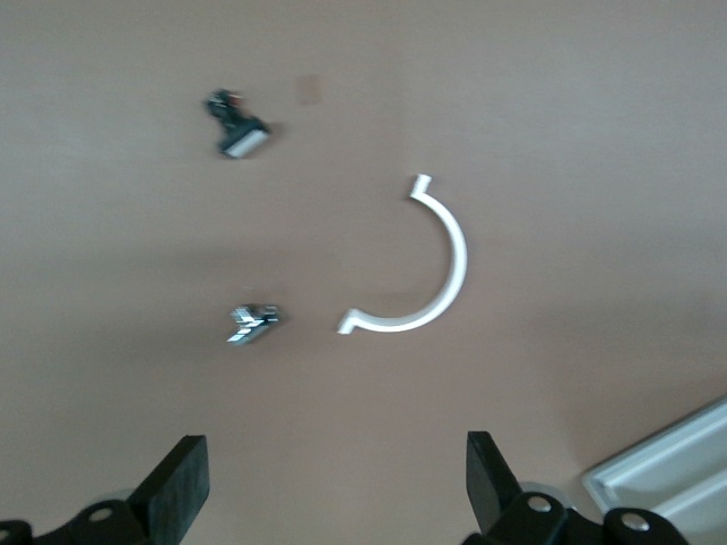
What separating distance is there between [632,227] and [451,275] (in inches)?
8.19

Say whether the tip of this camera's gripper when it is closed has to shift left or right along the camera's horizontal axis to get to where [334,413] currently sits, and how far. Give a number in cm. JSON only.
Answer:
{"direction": "left", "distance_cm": 2.9}

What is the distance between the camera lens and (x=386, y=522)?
0.574 m

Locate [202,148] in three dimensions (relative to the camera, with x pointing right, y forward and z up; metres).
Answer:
(-0.176, 0.470, 0.139)

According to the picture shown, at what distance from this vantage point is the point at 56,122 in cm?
46.4

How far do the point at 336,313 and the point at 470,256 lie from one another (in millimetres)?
166

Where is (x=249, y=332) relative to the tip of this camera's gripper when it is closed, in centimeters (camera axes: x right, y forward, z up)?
(-12.2, 33.1, 0.1)

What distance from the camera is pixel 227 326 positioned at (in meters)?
0.514

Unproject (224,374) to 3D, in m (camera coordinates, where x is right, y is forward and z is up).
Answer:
(-0.171, 0.527, -0.116)

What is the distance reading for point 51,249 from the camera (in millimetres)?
494

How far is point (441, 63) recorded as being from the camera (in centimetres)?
45.1

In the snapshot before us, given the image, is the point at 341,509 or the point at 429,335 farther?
the point at 341,509

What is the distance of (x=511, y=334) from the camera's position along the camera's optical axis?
0.516 meters

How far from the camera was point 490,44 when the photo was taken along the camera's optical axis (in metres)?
0.448

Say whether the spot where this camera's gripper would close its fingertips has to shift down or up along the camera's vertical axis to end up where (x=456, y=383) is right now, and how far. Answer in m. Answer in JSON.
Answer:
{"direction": "down", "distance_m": 0.065}

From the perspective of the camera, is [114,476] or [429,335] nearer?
[429,335]

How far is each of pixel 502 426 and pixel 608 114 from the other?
0.377 m

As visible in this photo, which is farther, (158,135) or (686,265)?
(686,265)

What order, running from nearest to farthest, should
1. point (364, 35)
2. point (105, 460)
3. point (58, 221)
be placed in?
point (364, 35)
point (58, 221)
point (105, 460)

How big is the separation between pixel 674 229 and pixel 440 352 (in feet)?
0.971

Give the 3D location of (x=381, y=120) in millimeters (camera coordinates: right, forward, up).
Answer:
(15, 464, 165)

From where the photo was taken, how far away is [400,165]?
18.65 inches

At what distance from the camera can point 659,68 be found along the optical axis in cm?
45.3

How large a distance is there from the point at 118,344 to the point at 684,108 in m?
0.683

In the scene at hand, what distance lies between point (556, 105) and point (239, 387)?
47.9cm

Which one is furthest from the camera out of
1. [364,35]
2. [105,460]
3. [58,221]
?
[105,460]

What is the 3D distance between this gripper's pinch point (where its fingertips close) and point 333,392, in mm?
377
